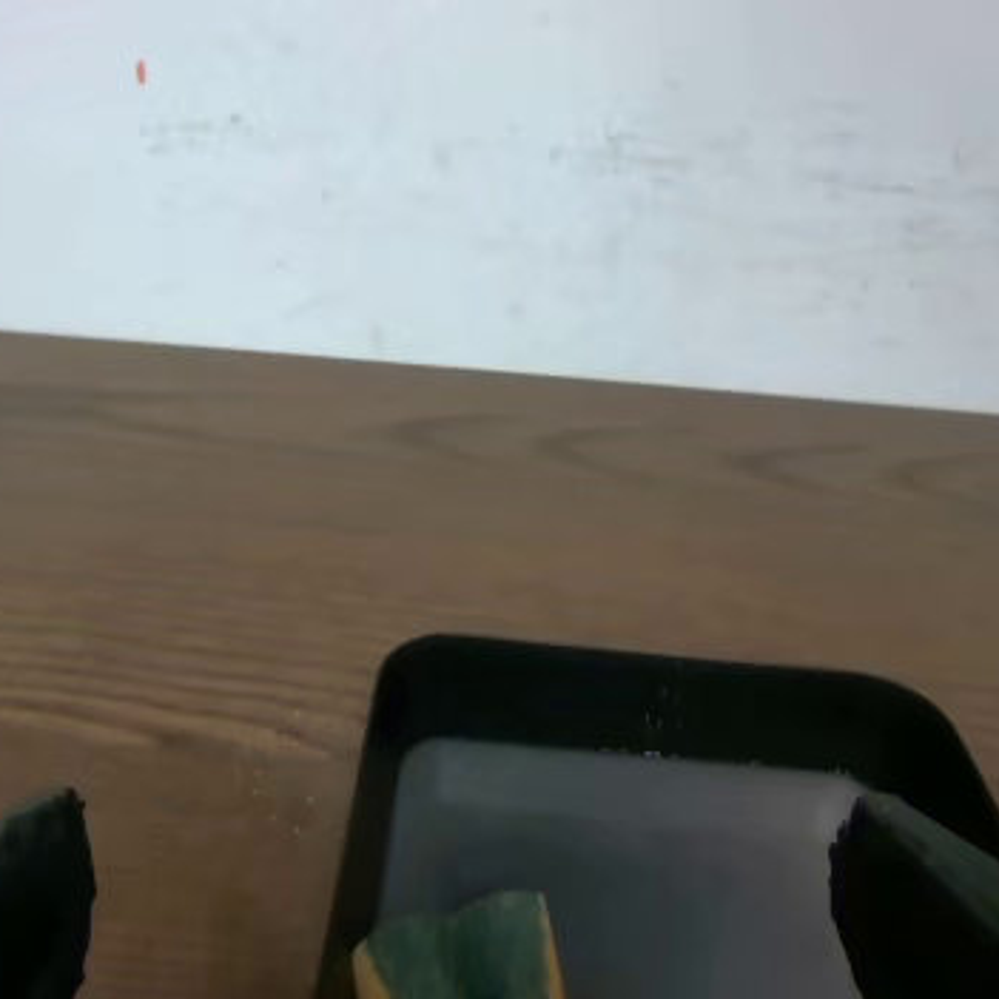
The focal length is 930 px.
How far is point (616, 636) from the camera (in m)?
0.384
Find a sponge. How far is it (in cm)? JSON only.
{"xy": [462, 969], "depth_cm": 21.8}
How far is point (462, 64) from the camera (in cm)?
50.3
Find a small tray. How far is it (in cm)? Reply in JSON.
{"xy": [633, 778], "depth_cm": 31.4}
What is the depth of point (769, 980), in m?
0.256
